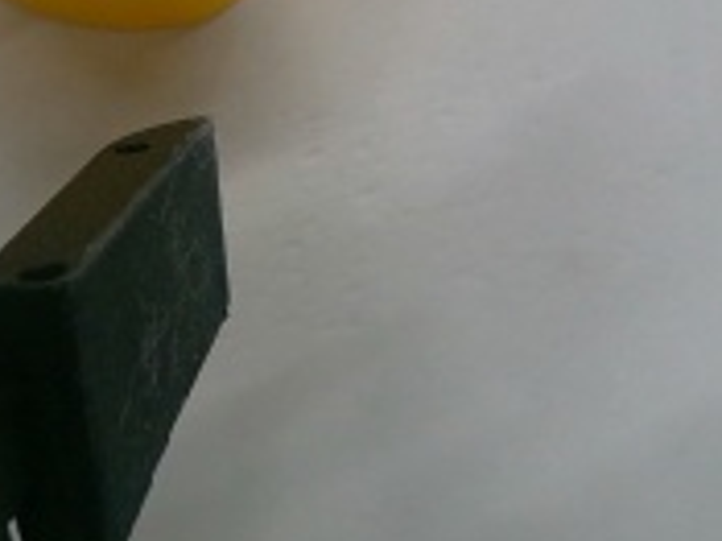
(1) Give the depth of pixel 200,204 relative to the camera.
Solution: 4.1 in
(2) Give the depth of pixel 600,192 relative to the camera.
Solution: 6.5 in
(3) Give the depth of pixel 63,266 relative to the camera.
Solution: 3.1 in
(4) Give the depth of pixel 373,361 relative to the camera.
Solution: 6.0 in
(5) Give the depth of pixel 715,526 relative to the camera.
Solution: 5.8 in
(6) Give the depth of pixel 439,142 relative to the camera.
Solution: 6.5 in
